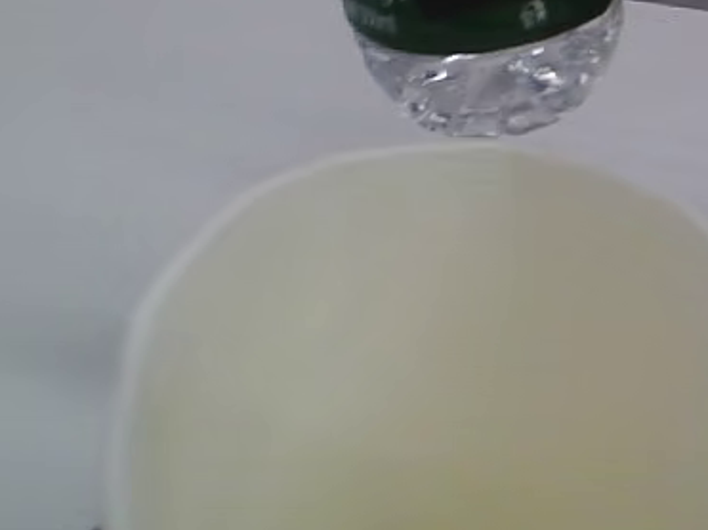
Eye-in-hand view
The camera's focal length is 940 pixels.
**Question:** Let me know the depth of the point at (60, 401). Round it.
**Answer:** 23 centimetres

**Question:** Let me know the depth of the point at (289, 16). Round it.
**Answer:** 45 centimetres

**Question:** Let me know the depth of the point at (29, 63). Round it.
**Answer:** 39 centimetres

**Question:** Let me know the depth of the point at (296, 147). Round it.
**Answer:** 35 centimetres

